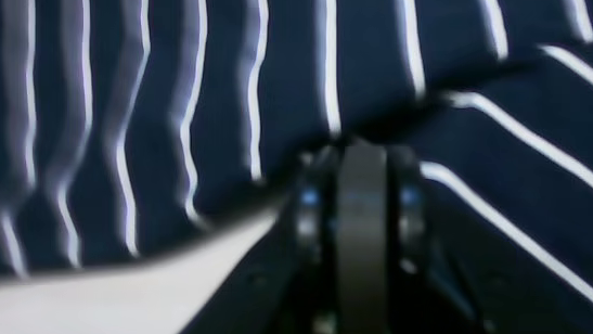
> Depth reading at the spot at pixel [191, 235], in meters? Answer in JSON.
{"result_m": 0.234}
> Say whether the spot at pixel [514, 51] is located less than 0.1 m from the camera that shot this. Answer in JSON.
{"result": false}
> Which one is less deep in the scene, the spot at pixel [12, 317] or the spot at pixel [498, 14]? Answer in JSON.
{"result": "spot at pixel [498, 14]"}
